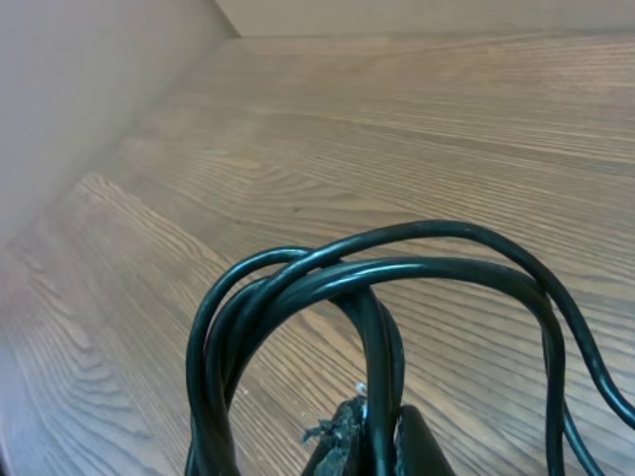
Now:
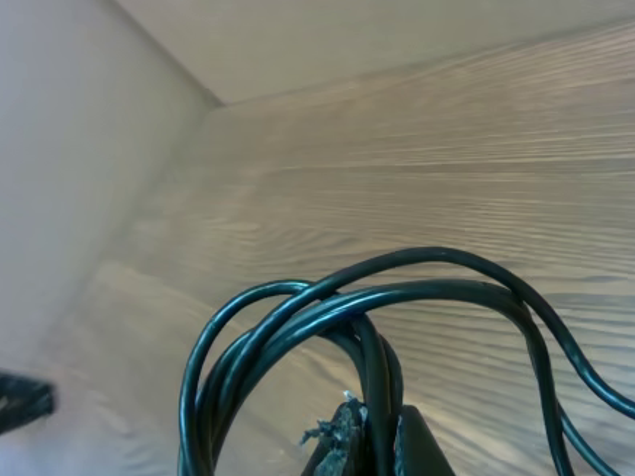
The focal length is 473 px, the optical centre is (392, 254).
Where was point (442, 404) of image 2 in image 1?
[417, 371]
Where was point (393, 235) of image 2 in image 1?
[396, 199]
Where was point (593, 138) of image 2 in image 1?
[618, 141]
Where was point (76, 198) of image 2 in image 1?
[69, 100]
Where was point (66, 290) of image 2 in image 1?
[42, 194]
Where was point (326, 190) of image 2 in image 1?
[334, 142]
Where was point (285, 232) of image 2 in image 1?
[285, 177]
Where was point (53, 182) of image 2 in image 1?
[47, 78]
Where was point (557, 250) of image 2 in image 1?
[561, 243]
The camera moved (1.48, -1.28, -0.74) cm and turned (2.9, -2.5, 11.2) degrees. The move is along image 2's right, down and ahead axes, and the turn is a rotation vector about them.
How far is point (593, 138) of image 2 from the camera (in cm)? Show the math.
Same point in image 1: (618, 141)
Lens distortion: small
Without the rotation = (618, 141) rotated by (-2.9, 2.5, -11.2) degrees = (616, 120)
Shift in x = 616 − 593 = 23 px
Pixels from centre = 616 − 392 = 224 px
Depth = (focal length × move right − pixels from centre × move ahead) ÷ shift = (473 × 1.48 − 224 × (-0.74)) ÷ 23 = (700.04 − (-165.76)) ÷ 23 = 865.8 ÷ 23 = 37.6 cm
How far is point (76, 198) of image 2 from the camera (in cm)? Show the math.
Same point in image 1: (69, 100)
Lens distortion: small
Without the rotation = (69, 100) rotated by (-2.9, 2.5, -11.2) degrees = (82, 191)
Shift in y = 191 − 198 = -7 px, too small to triangulate
Depth ≈ 86.1 cm
